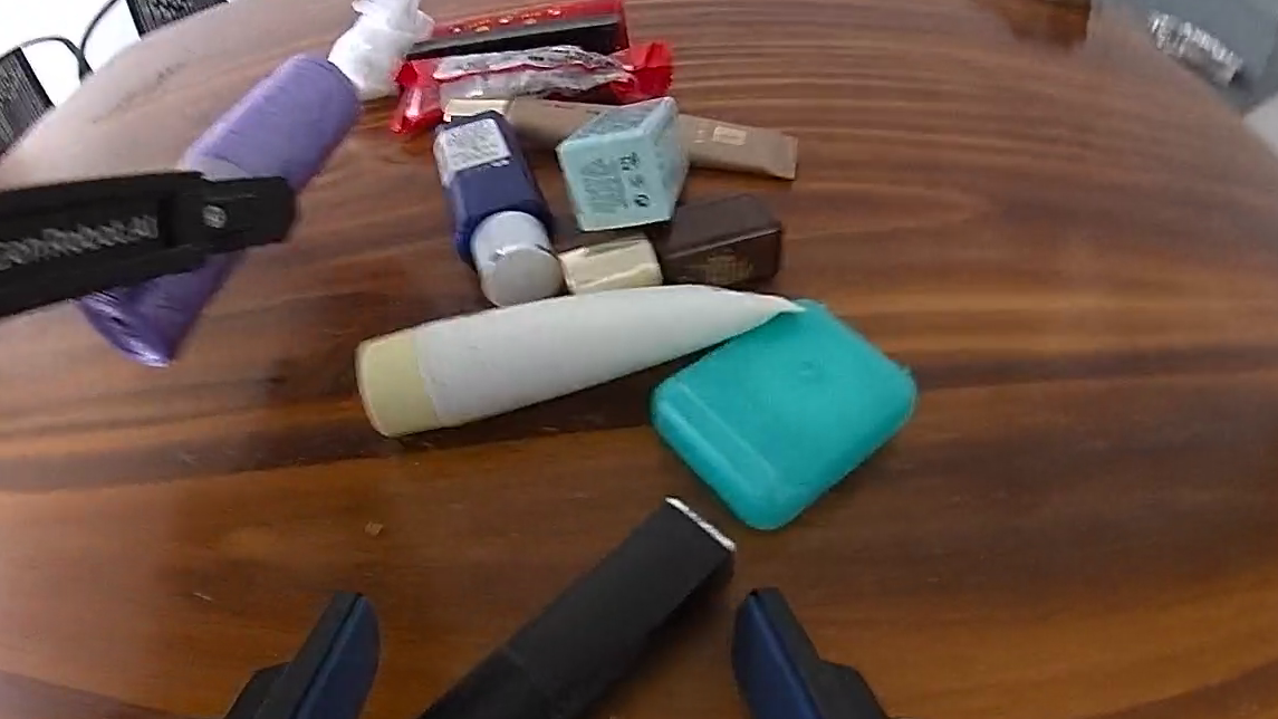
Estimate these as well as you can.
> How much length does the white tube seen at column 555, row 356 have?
98 millimetres.
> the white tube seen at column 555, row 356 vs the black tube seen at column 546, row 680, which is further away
The white tube.
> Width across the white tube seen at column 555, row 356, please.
22 millimetres.
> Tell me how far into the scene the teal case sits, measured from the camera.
135 millimetres.
